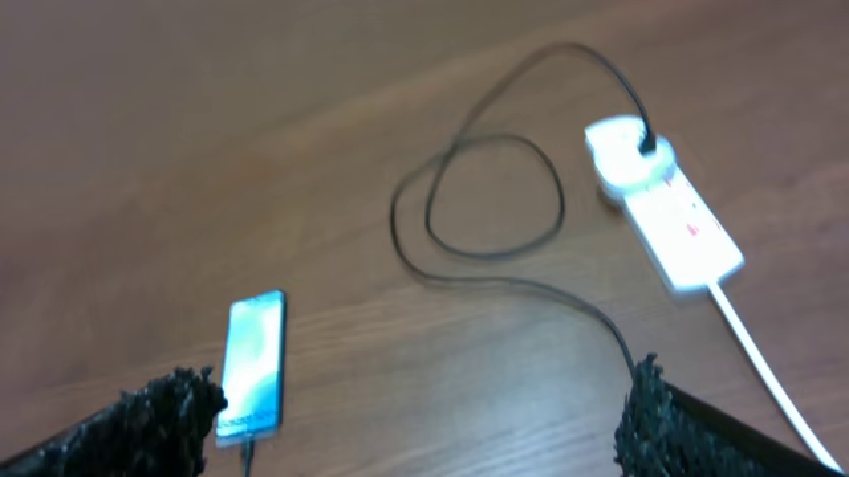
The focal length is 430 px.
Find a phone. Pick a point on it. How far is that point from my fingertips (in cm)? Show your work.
Where the fingertips would meet: pixel (419, 394), depth ~ 9.5 cm
Phone: pixel (252, 379), depth ~ 47.0 cm
Forward = object depth - fingertip depth = 47.0 - 9.5 = 37.5 cm
Right of the fingertips ~ -18.4 cm
Down from the fingertips ~ 12.2 cm
Total distance = sqrt(forward**2 + right**2 + down**2) = sqrt(37.5**2 + (-18.4)**2 + 12.2**2) = 43.5 cm
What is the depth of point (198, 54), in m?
0.62
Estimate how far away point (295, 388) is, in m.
0.46
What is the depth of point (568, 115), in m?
0.54
